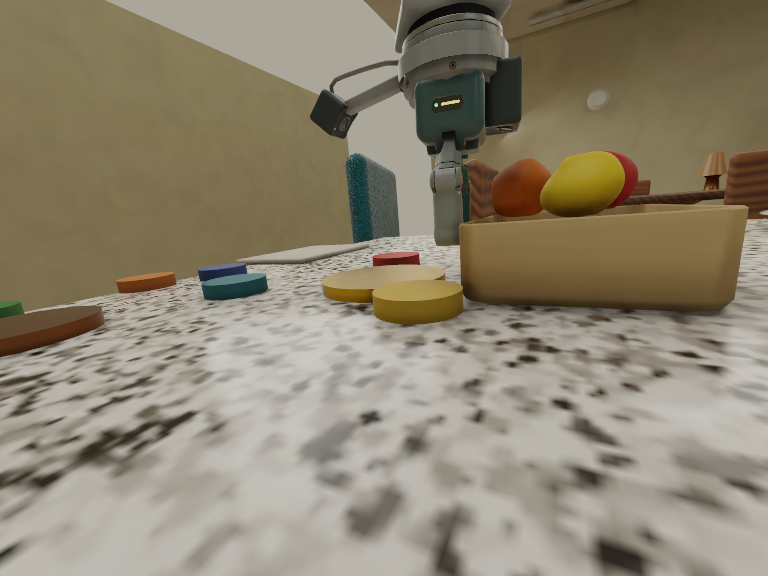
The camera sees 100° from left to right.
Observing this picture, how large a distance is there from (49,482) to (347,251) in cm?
44.9

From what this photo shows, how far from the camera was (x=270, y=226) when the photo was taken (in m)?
5.756

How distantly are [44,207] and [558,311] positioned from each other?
469.4 centimetres

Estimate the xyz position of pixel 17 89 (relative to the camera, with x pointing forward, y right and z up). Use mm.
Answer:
(3035, -3442, 1864)

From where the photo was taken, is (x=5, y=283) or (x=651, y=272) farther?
(x=5, y=283)

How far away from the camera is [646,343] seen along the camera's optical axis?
4.64 inches

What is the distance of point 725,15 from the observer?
157.50 inches

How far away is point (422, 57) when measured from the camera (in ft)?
0.611

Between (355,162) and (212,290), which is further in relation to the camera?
(355,162)

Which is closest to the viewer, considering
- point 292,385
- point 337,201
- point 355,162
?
point 292,385

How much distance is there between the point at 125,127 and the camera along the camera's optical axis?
3796 millimetres

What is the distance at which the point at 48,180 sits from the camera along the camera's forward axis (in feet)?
10.622

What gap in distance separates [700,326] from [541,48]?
644.0cm

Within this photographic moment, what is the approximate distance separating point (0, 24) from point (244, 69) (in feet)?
9.213

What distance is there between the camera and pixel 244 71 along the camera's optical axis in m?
5.191

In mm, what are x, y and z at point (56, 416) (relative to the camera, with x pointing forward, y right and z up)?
(102, -103, -41)

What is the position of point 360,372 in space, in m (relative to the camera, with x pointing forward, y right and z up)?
(0.114, -0.008, -0.030)

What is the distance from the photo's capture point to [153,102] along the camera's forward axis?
4.049 meters

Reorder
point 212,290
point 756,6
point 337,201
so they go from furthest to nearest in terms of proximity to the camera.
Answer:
point 337,201, point 756,6, point 212,290

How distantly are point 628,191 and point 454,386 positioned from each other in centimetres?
20.9

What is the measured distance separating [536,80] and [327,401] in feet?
20.961

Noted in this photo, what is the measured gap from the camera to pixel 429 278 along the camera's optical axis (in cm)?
22.1

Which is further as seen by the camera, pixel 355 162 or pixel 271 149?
pixel 271 149
